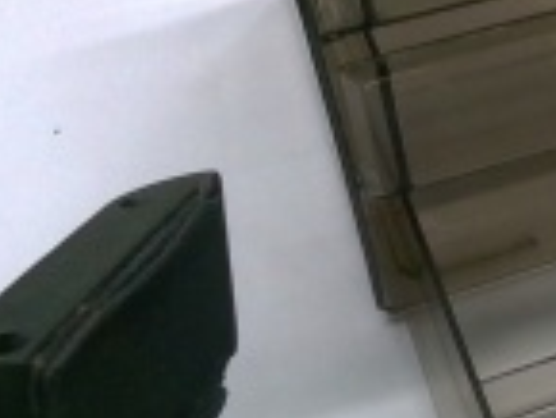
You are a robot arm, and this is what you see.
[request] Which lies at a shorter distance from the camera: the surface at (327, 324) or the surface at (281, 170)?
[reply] surface at (327, 324)
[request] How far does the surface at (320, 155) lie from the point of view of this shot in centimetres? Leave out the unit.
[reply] 21.7
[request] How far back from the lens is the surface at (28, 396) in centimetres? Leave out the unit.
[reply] 7.0
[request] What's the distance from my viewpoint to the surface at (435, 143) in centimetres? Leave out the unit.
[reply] 14.3
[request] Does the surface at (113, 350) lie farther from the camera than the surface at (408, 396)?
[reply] Nope.
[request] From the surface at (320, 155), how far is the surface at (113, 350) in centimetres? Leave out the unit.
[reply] 14.4
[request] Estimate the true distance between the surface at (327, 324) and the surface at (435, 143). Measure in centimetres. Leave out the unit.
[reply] 5.6
